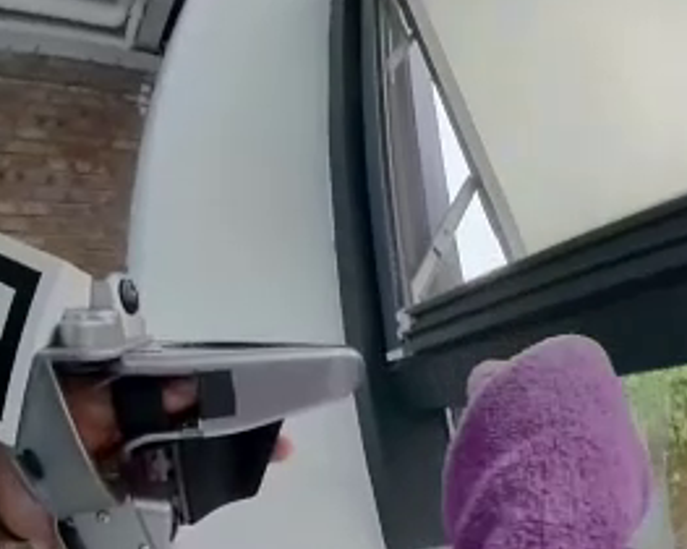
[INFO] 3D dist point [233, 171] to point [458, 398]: 0.398 m
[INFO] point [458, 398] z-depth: 0.409 m
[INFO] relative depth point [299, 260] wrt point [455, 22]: -0.144 m
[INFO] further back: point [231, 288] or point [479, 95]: point [479, 95]
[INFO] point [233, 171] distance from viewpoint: 0.551 m
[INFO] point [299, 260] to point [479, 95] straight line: 0.430 m
